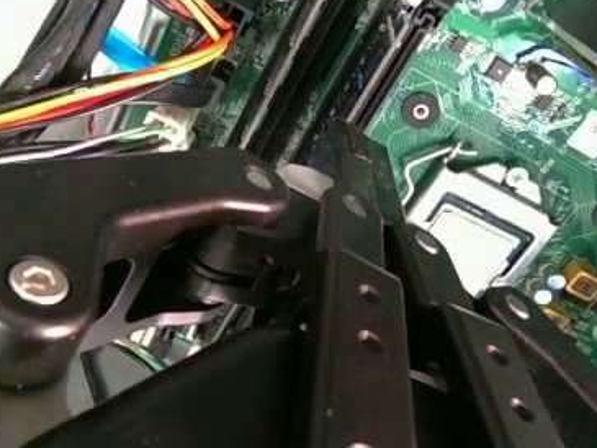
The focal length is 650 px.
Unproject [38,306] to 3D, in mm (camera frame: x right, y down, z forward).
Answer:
(-28, 9, 71)

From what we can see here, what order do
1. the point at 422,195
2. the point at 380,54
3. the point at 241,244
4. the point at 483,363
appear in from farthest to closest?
the point at 422,195 → the point at 380,54 → the point at 241,244 → the point at 483,363

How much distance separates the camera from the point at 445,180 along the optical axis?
20.7 centimetres

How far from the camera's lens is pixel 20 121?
0.502 feet

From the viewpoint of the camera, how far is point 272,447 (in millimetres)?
73

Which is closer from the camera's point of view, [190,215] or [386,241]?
[190,215]

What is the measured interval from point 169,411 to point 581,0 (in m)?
0.127

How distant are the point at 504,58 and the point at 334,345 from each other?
5.43 inches

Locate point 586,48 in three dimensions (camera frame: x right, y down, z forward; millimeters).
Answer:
(59, -36, 132)

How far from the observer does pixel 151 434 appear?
67mm

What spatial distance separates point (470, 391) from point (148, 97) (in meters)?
0.107

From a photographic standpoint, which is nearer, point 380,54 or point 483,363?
point 483,363

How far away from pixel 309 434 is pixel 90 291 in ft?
0.100

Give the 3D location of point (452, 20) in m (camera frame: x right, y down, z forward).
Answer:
(0.045, -0.059, 0.186)

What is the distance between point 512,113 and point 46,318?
16.5cm

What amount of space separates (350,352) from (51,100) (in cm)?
10.5

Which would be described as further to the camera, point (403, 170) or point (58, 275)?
point (403, 170)

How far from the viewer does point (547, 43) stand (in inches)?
7.35

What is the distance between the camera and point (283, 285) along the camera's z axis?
11.6 cm

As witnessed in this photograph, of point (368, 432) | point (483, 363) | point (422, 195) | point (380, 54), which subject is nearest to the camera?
point (368, 432)

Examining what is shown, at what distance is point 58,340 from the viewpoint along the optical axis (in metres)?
0.070

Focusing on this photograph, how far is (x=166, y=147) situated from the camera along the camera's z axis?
0.187 meters

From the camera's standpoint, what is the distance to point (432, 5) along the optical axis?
0.167m
